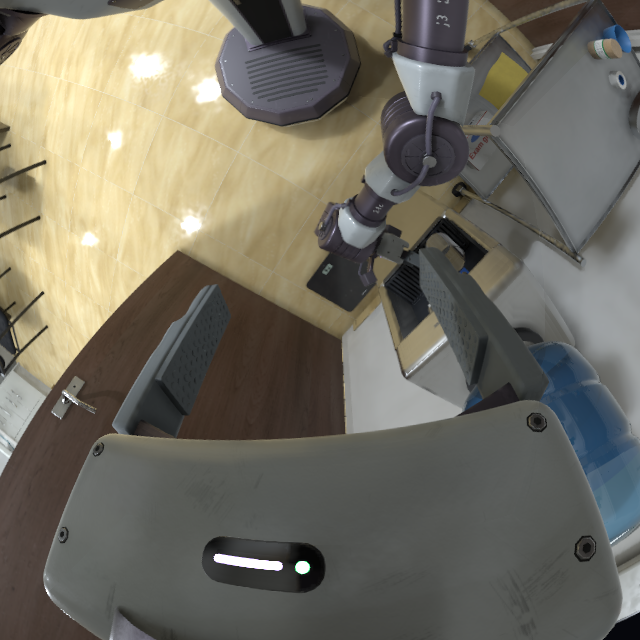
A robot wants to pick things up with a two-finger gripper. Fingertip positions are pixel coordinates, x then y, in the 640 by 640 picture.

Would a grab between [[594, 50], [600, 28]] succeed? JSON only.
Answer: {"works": false, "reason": "slips"}

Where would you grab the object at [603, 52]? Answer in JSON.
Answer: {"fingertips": [[600, 35], [611, 62]]}

